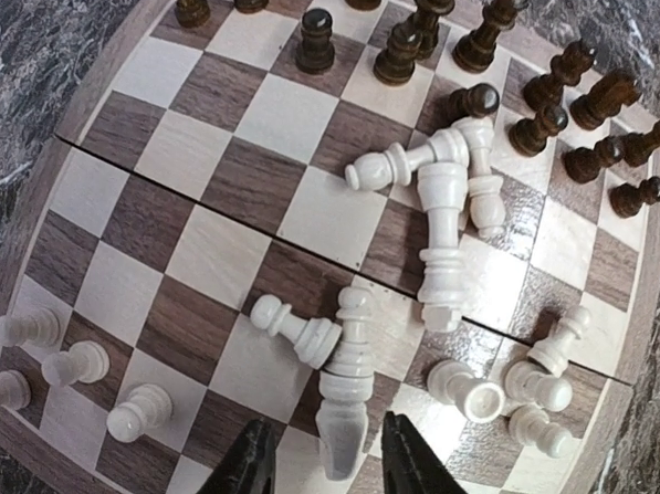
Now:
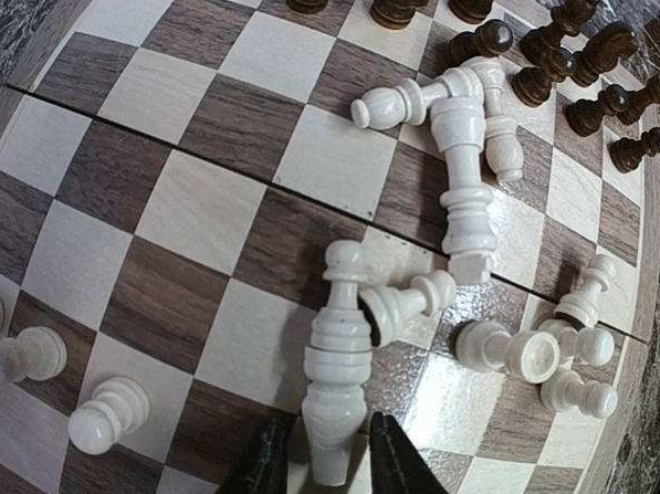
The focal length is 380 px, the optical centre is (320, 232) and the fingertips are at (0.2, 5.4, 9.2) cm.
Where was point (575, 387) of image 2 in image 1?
[537, 426]
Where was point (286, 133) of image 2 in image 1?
[290, 192]
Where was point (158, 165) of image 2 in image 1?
[184, 217]
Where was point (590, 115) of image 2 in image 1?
[587, 165]
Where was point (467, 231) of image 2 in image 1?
[436, 287]
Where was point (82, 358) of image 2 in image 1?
[121, 367]
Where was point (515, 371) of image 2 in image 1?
[462, 412]
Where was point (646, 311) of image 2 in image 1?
[633, 354]
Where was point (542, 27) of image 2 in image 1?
[544, 74]
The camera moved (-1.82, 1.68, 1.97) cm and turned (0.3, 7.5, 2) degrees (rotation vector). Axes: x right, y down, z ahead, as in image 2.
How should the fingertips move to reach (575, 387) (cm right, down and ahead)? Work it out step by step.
Same point in image 1: (537, 426)
Lens distortion: too large to triangulate
Depth: about 9.7 cm
Right of the camera: about 8.3 cm
Down from the camera: about 5.0 cm
Offset = (right, down, depth) - fingertips = (8.3, 5.0, 9.7) - (0.2, 5.4, 9.2) = (8.1, -0.4, 0.5) cm
Is that point where the fingertips would close? no
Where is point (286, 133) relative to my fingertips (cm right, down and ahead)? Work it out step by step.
Same point in image 1: (290, 192)
Lens distortion: small
Corrected for the turn = (290, 192) rotated by (-0.3, -7.5, -2) degrees = (238, 195)
Shift in y = 195 - 133 = 62 px
Pixels from centre = 195 - 232 = -37 px
Depth = (focal length * move down - pixels from centre * move ahead) / shift = (380 * 1.68 - (-37) * 1.97) / 62 = (638.4 - (-72.89)) / 62 = 711.29 / 62 = 11.5 cm
Right of the camera = (x - centre x) * depth / focal length = (286 - 320) * 11.5 / 380 = -1.0 cm
Down from the camera = (y - centre y) * depth / focal length = (133 - 232) * 11.5 / 380 = -3.0 cm
Offset = (right, down, depth) - fingertips = (-1.0, -3.0, 11.5) - (0.2, 5.4, 9.2) = (-1.2, -8.4, 2.3) cm
Is that point where the fingertips would close? no
